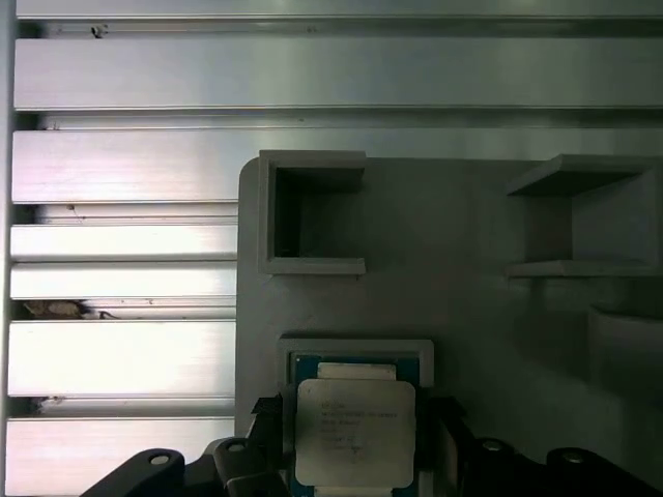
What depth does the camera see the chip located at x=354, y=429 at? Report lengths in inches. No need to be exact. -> 6 in
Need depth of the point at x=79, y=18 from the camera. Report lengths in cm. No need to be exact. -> 17 cm
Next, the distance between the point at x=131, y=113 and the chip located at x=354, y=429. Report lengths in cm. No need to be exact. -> 16 cm
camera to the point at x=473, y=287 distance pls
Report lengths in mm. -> 163 mm
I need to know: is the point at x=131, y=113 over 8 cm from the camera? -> yes
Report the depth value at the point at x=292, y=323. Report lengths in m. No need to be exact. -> 0.16 m
